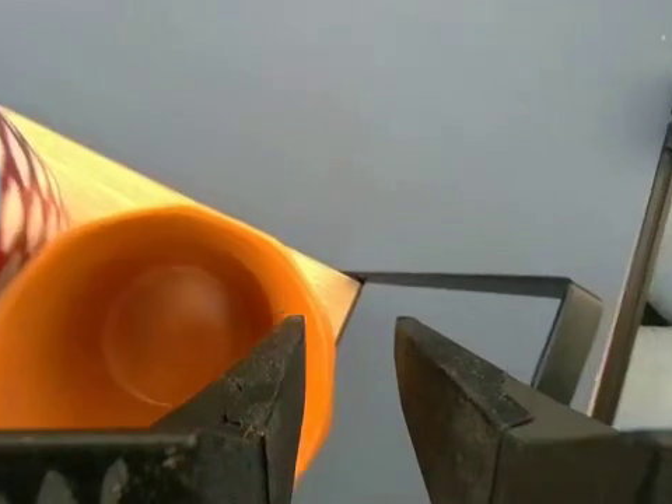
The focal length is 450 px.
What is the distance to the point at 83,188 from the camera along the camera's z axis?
0.644 feet

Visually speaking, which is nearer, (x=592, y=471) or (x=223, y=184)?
(x=592, y=471)

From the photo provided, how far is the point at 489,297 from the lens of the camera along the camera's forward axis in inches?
12.44

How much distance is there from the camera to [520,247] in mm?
323

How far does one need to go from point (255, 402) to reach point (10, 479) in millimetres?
33

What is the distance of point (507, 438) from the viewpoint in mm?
58

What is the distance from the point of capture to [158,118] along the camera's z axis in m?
0.25

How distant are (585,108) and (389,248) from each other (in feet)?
0.62

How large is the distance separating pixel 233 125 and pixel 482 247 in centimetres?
18.2

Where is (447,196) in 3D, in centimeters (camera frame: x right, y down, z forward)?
(7.3, -3.7, 30.6)

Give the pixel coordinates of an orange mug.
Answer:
(139, 336)

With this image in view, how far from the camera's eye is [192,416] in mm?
60

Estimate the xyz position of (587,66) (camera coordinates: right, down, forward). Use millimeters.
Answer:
(185, -137, 344)

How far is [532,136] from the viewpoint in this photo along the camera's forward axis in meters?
0.33

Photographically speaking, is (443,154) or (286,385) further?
(443,154)

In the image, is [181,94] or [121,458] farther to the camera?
[181,94]

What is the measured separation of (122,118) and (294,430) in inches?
8.82

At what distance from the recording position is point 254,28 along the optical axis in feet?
0.88
